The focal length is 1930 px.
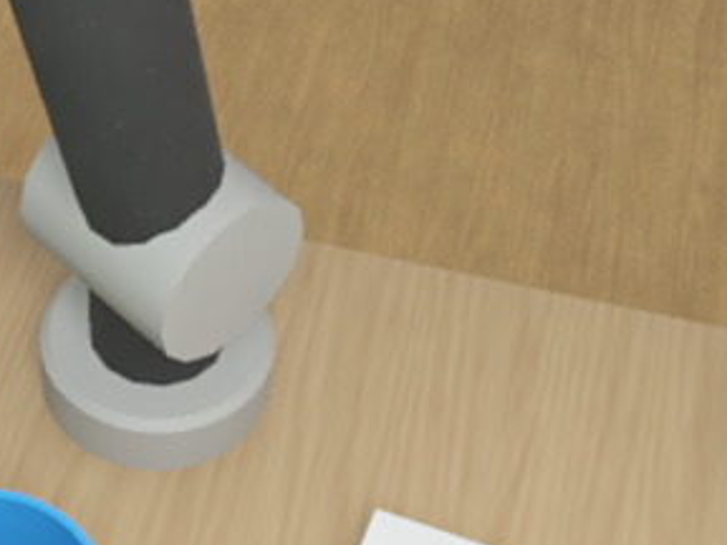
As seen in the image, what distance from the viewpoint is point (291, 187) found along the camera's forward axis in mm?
2135

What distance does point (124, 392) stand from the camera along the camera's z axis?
0.78 metres

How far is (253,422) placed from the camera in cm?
81.4

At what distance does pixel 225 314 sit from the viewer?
0.75 m

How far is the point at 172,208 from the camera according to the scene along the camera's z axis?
0.70 metres

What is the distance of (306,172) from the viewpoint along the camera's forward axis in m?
2.15

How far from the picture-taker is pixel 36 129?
84.77 inches

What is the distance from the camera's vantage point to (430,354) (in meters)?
0.86

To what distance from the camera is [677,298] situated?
208.8 cm
